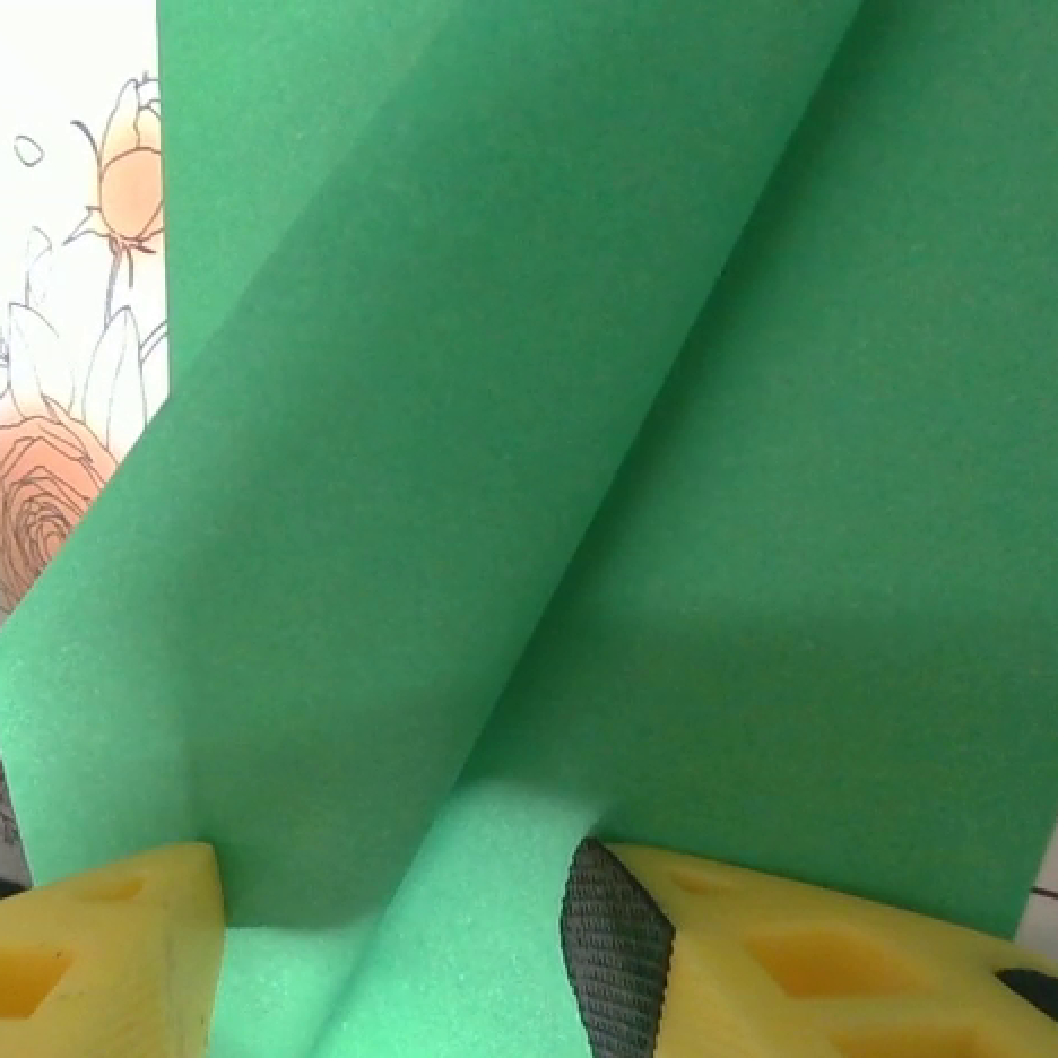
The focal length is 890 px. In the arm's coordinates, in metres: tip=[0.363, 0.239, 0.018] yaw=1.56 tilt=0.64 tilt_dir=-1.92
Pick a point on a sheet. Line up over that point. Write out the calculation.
Sheet: at (577, 453)
Spot straight below the gripper: (413, 878)
Error right in the image ≈ 0.018 m
Error up in the image ≈ 0.046 m
Image right, in the arm's axes = (cos(yaw), sin(yaw)) = (cos(1.56), sin(1.56)) = (0.011, 1.000)
Image up, in the arm's axes = (-sin(yaw), cos(yaw)) = (-1.000, 0.011)
Move = error right × image right + error up × image up = 0.018 × (0.011, 1.000) + 0.046 × (-1.000, 0.011) = (-0.046, 0.019) m
Goal = tip + move = (0.363, 0.239) + (-0.046, 0.019) = (0.317, 0.258) m
Length of the move = √((-0.046)² + 0.019²) = 0.050 m
Lined up before moving (within 0.02 m)? 0.050 ≥ 0.02, so no
